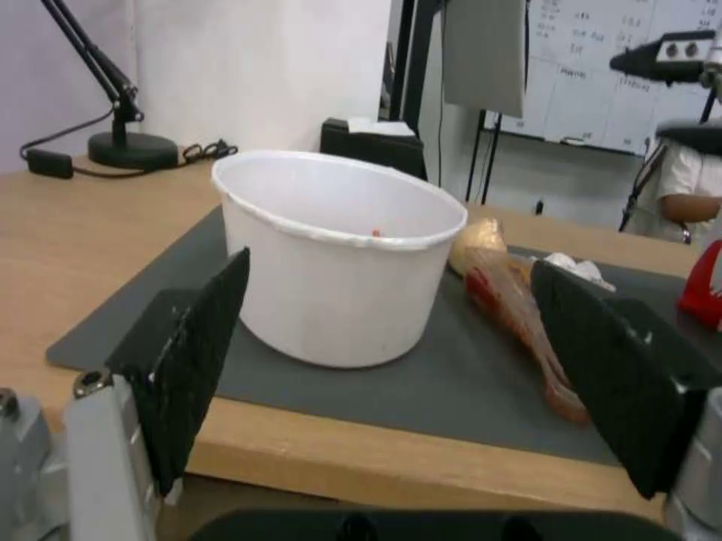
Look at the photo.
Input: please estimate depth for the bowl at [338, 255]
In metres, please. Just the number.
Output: 0.238
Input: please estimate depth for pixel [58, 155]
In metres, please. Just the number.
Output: 0.519
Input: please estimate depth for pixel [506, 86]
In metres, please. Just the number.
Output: 1.704
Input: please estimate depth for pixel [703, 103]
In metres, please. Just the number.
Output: 2.643
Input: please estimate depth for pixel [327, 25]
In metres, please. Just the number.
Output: 0.757
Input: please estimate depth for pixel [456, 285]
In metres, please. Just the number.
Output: 0.438
